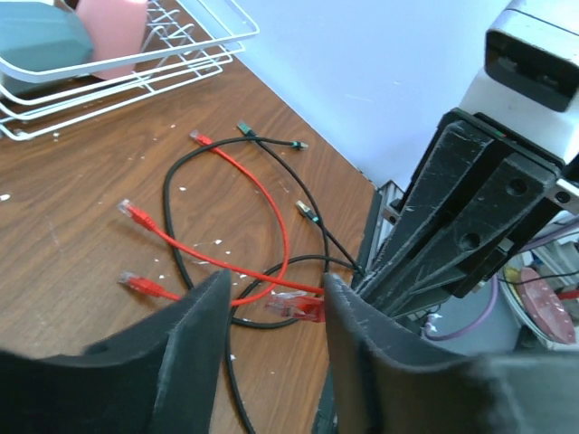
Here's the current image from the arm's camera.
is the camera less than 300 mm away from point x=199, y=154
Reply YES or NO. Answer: NO
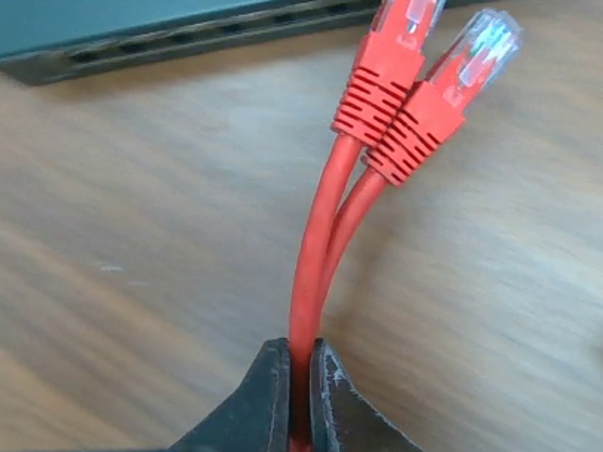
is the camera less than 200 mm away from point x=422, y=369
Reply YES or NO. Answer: YES
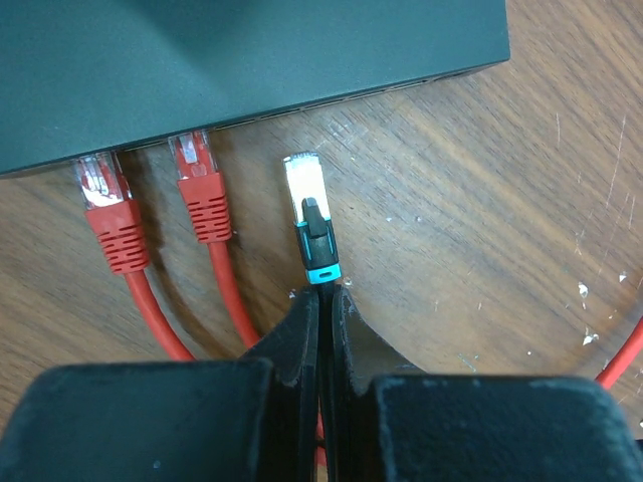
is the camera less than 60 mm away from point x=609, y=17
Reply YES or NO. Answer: NO
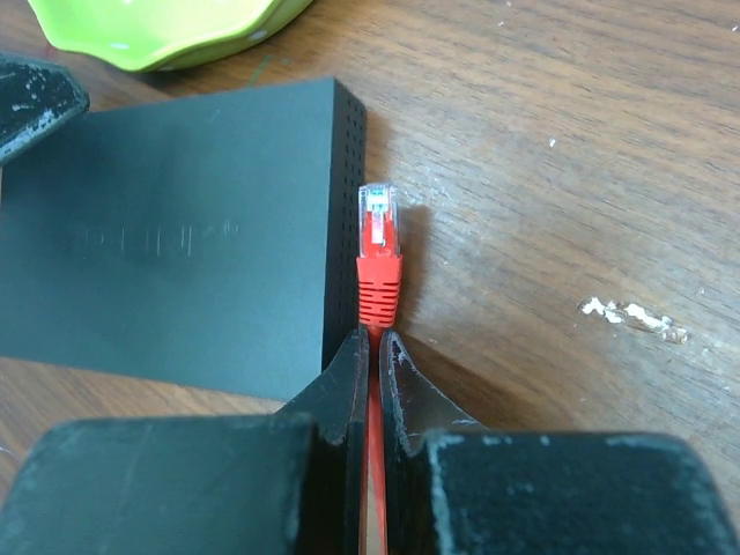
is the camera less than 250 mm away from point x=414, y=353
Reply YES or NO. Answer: YES
